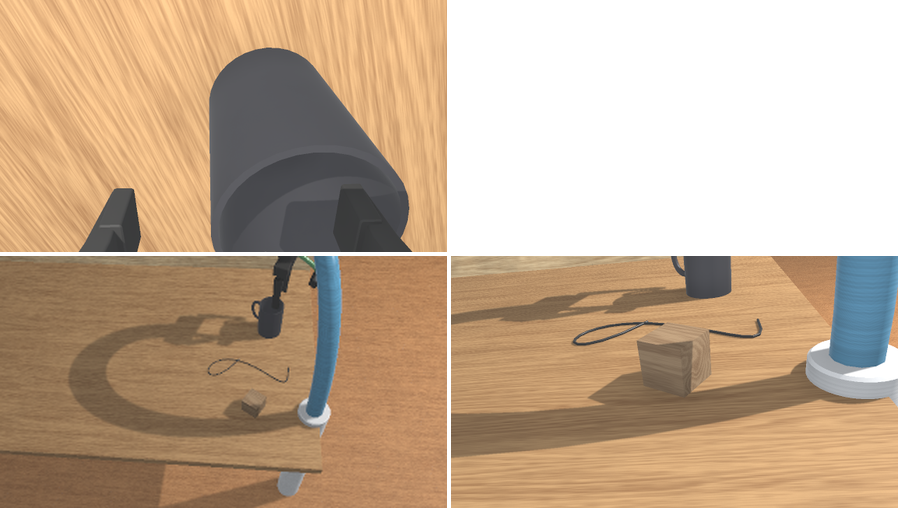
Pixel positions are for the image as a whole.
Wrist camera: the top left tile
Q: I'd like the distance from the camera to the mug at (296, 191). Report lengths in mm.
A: 214 mm
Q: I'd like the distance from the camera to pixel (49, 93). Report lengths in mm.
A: 231 mm
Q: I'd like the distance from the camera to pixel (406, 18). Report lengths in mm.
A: 217 mm
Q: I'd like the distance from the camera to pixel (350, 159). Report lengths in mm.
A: 189 mm
